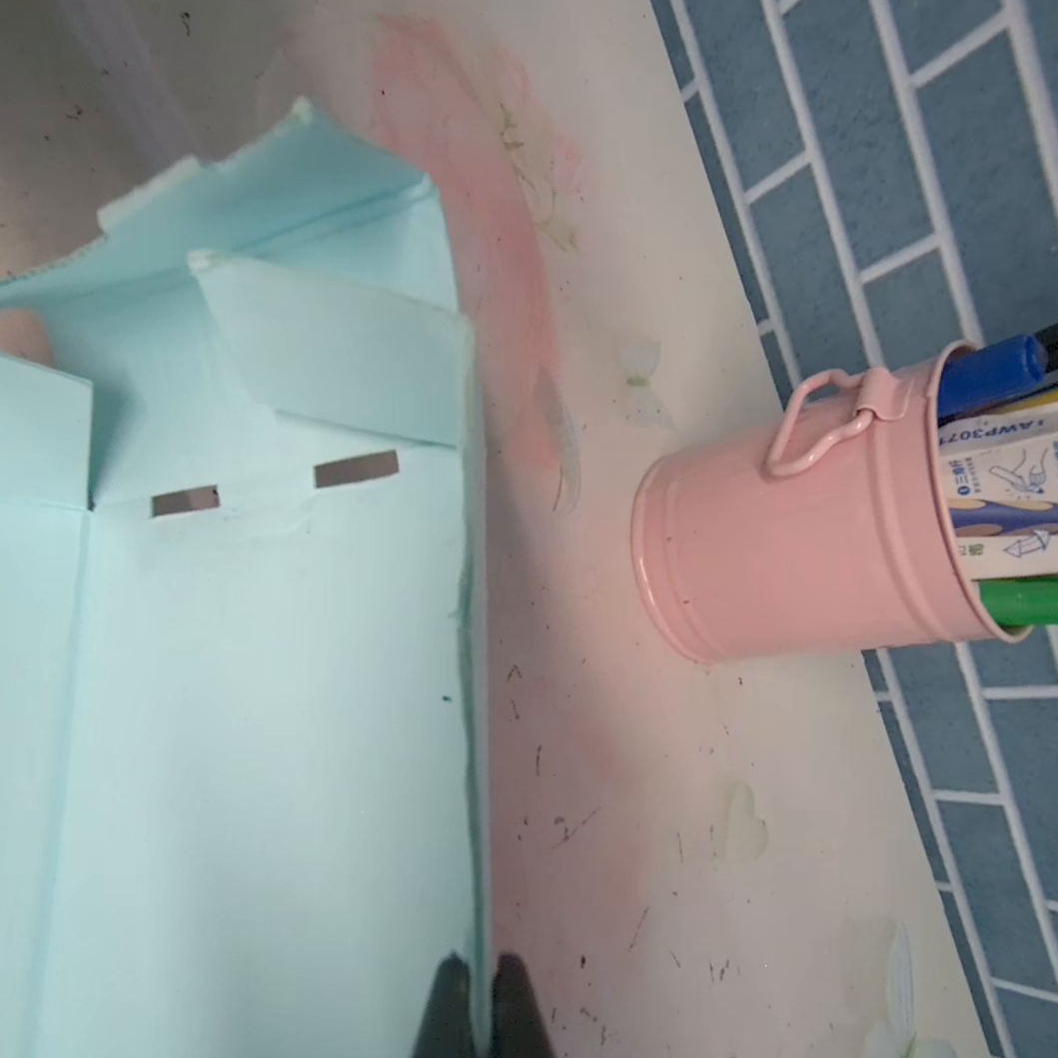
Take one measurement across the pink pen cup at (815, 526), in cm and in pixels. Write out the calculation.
Physical size: about 11.3 cm
Edges: (633, 564), (943, 500)
Size in pixels = sqrt((943 - 633)^2 + (564 - 500)^2) = 317 px
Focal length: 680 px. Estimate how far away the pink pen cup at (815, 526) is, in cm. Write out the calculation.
Distance = focal length * physical size / size in pixels = 680 * 11.3 / 317 = 24.2 cm
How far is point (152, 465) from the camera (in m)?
0.153
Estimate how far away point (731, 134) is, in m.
0.372
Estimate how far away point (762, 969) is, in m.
0.314
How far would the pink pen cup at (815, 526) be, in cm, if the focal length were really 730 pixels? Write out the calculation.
Distance = focal length * physical size / size in pixels = 730 * 11.3 / 317 = 26.0 cm
